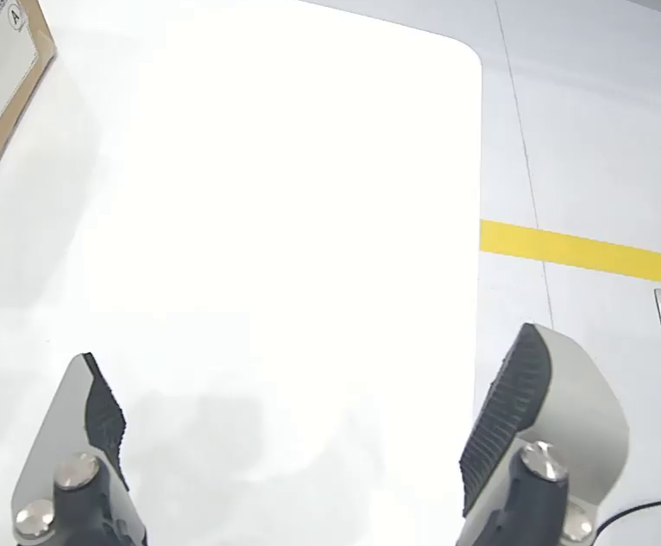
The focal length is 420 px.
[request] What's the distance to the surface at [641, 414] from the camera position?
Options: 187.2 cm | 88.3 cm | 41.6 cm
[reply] 88.3 cm
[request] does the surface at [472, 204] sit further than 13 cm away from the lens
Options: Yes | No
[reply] Yes
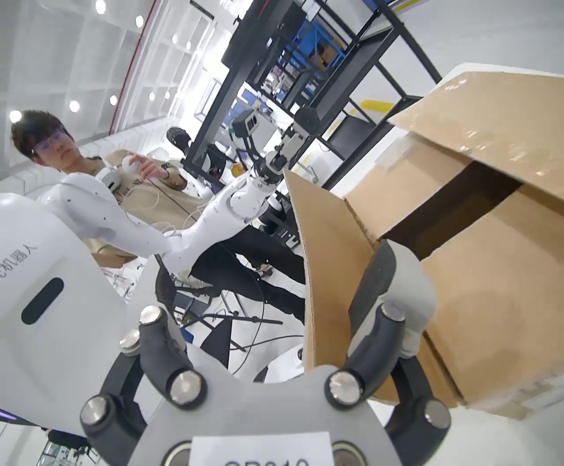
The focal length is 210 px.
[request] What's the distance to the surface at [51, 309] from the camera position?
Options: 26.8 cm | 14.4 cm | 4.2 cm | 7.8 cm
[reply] 26.8 cm
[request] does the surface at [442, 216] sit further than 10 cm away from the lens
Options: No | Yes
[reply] Yes
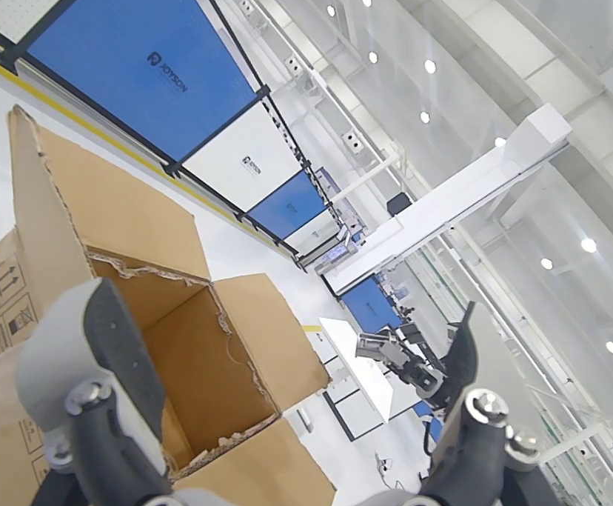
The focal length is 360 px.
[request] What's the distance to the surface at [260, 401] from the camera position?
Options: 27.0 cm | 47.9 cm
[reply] 47.9 cm
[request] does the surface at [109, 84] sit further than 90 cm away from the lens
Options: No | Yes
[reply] Yes
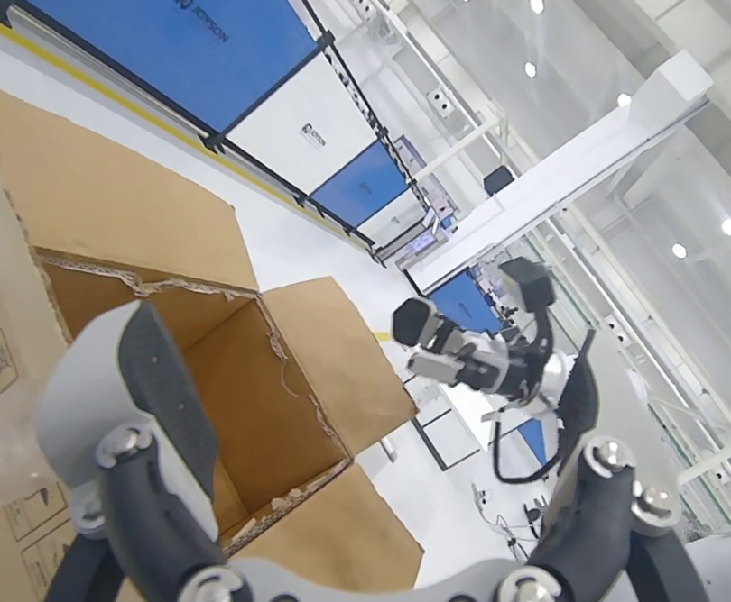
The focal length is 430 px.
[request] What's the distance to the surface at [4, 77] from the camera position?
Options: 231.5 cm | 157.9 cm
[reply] 157.9 cm
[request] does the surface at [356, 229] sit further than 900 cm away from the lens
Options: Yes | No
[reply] No
